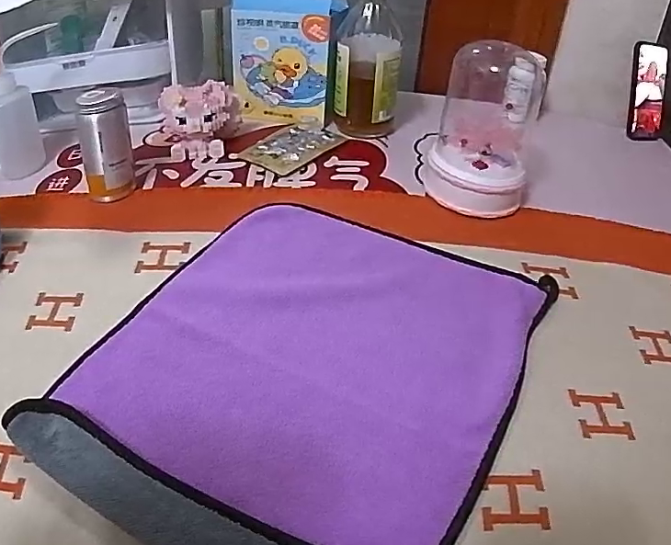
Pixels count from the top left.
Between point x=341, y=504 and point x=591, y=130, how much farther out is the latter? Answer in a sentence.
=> Along the optical axis, point x=591, y=130 lies beyond point x=341, y=504 by 46.6 cm.
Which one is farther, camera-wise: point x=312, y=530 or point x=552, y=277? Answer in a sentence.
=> Of point x=312, y=530 and point x=552, y=277, the more remote from the camera is point x=552, y=277.
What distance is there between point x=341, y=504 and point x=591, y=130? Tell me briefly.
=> The distance separating point x=341, y=504 and point x=591, y=130 is roughly 70.7 cm.
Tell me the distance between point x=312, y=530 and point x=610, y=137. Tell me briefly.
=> The estimated distance from point x=610, y=137 to point x=312, y=530 is 74.2 cm.
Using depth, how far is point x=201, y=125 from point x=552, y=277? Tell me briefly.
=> Point x=201, y=125 and point x=552, y=277 are 40.0 cm apart.
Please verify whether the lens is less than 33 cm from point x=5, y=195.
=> Nope.
